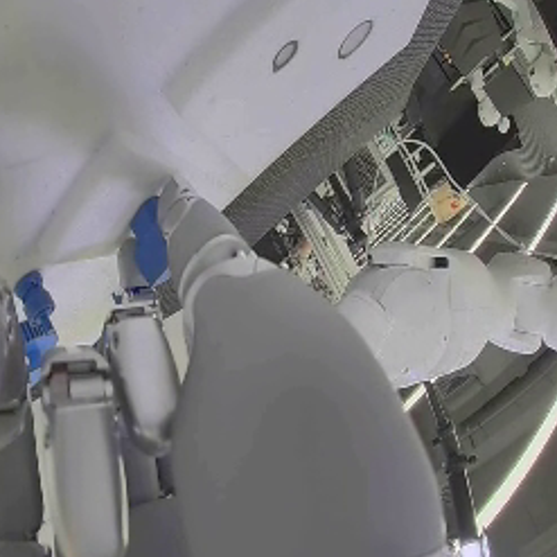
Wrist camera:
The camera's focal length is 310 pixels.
Between pixel (283,73) and pixel (71,102), the more distant from the lens is pixel (283,73).
Pixel (59,280) lies at roughly 12 centimetres from the camera.
As for pixel (149,222) and pixel (55,147), the farther away is pixel (149,222).
Pixel (28,186) lies at roughly 7 centimetres from the camera.
The actual distance between pixel (59,280) and pixel (34,301) is close to 2 centimetres.
The distance between the lens and pixel (34,301) is 10 centimetres.
